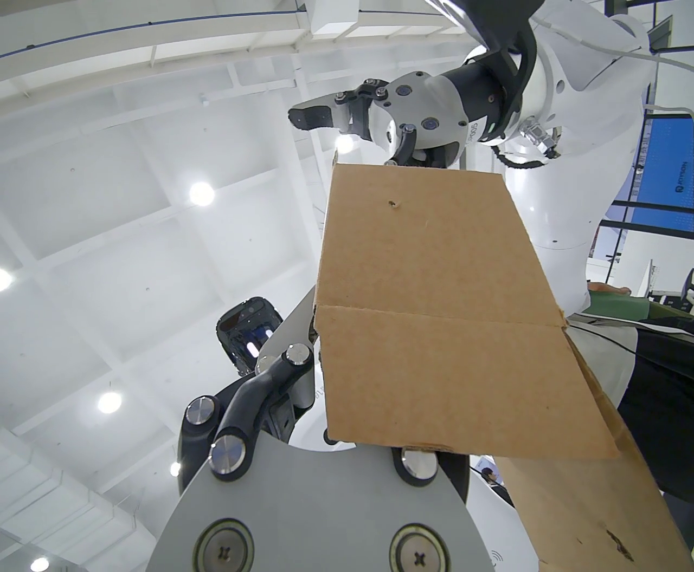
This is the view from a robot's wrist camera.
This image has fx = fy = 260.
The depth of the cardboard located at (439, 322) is 2.9 in.
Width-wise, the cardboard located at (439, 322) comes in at 2.9 in.
